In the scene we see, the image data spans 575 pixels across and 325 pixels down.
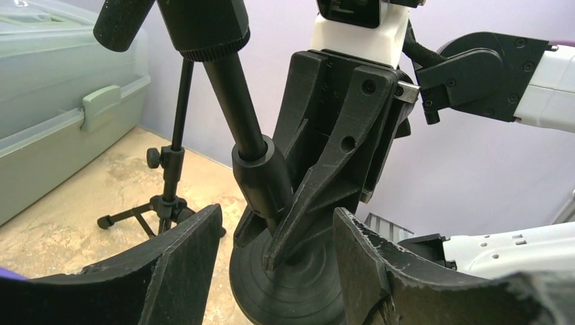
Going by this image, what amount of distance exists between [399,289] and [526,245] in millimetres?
289

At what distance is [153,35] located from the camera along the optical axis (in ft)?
2.121

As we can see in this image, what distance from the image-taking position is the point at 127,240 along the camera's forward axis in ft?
1.274

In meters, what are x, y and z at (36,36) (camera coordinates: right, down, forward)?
(-0.293, -0.146, 0.333)

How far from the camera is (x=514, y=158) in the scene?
1.663 feet

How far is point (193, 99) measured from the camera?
26.41 inches

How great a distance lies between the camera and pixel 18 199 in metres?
0.350

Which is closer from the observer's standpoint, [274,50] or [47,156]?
[47,156]

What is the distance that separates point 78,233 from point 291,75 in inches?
14.41

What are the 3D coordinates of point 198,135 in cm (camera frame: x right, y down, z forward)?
(-22.2, -6.9, 70.0)

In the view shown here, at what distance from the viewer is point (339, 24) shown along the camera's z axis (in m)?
0.181

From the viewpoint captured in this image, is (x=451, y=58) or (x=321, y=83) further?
(x=451, y=58)

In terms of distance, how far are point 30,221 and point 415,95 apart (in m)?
0.462

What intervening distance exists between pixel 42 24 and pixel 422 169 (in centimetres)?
64.7

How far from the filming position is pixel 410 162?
56.7 cm

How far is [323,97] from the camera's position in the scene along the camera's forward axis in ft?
0.598

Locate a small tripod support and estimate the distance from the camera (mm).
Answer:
(169,199), 335 mm

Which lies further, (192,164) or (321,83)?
(192,164)
